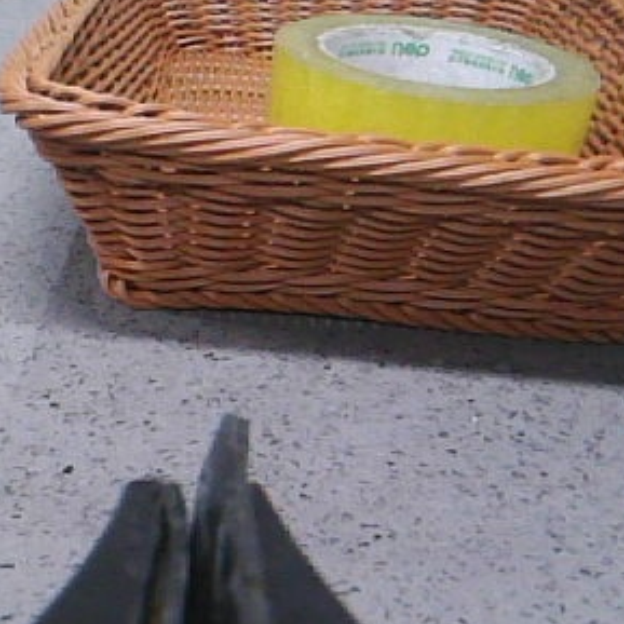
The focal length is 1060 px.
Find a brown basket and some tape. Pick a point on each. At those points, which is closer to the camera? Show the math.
Brown basket: at (210, 208), depth: about 28.1 cm
Tape: at (536, 89), depth: about 33.3 cm
Comparison: 28.1 < 33.3
Answer: brown basket
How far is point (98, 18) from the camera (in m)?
0.405
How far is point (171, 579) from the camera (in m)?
0.104
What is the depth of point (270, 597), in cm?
9.0
